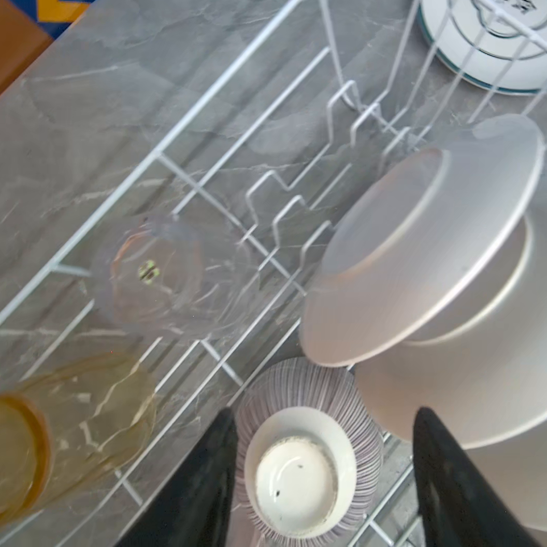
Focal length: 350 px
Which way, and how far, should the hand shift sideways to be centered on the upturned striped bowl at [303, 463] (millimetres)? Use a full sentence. The lateral offset of the upturned striped bowl at [303, 463] from the gripper fingertips is 11 millimetres left.
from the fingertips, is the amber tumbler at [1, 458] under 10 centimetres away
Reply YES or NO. NO
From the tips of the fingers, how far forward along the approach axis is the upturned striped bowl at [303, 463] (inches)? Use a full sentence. The gripper's remaining advance to be level with the upturned striped bowl at [303, 463] is 2.5 inches.
